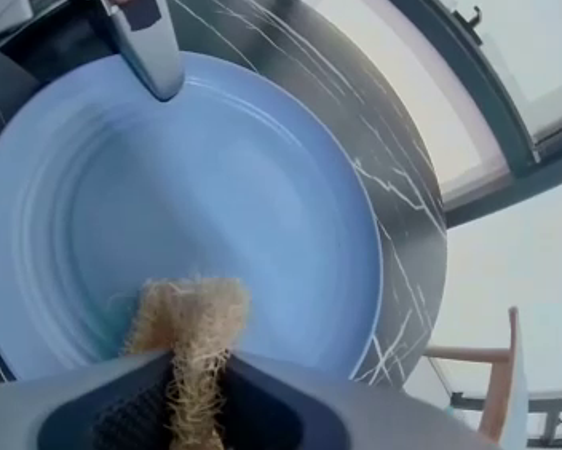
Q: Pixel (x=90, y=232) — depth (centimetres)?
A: about 10.1 centimetres
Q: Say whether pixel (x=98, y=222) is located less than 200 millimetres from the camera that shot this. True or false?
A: true
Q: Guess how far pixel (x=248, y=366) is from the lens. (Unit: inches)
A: about 3.4 inches
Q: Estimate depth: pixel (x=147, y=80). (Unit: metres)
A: about 0.123 metres
